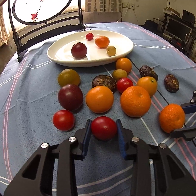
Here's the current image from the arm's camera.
camera distance: the small tomato seen at (89,36) less than the greenish fruit seen at (68,77)?
(A) No (B) Yes
A

If you measured straight from the small tomato seen at (89,36) to the dark plum seen at (79,49) with a ruler, what would you get?
(A) 6.9 centimeters (B) 13.8 centimeters (C) 27.5 centimeters
B

How much distance lies between the small tan fruit seen at (111,51) and the mandarin seen at (102,41), point to point?
(A) 5.4 centimeters (B) 11.5 centimeters (C) 7.9 centimeters (D) 3.7 centimeters
A

